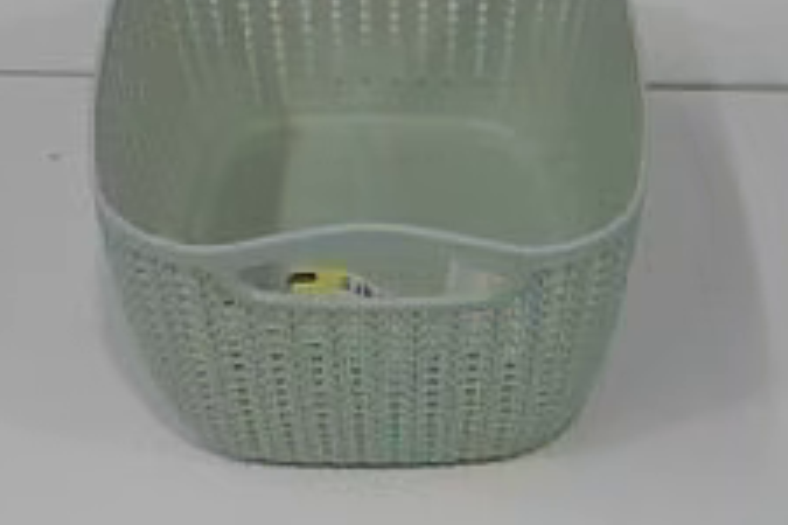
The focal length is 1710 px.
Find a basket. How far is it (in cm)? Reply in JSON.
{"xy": [372, 127], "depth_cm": 62.7}
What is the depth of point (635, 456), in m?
0.517
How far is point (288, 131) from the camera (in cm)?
62.3
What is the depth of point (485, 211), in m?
0.601
